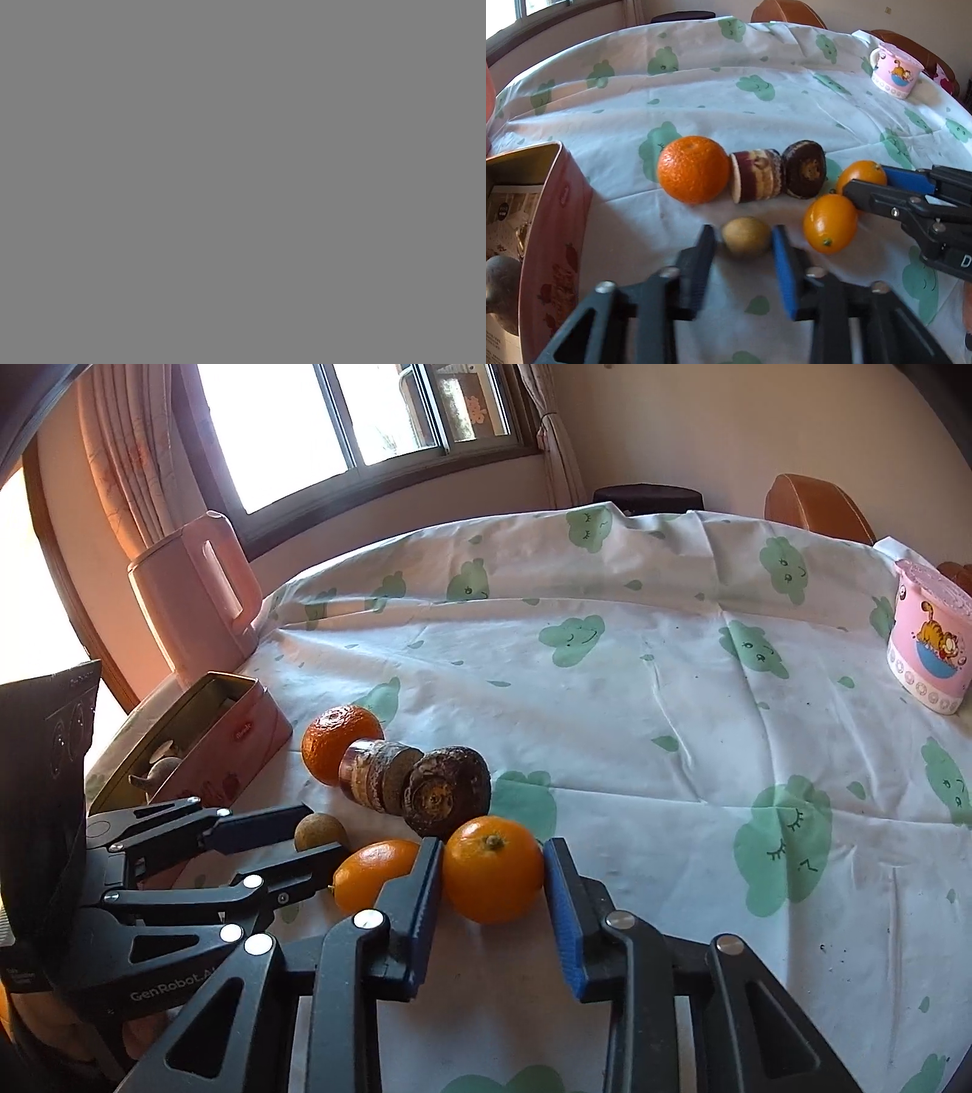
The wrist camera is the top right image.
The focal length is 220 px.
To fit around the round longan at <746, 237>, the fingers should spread 1.0in.
